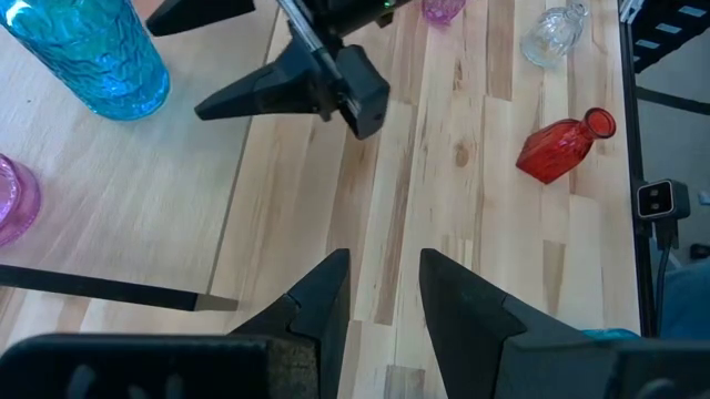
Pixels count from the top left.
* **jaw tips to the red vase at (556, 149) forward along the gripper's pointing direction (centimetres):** 32
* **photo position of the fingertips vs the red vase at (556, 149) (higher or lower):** lower
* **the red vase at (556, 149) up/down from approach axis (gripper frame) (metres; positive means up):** -0.03
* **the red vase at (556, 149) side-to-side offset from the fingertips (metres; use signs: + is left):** -0.22
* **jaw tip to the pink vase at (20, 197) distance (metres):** 0.25
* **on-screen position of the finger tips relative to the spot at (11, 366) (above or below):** above
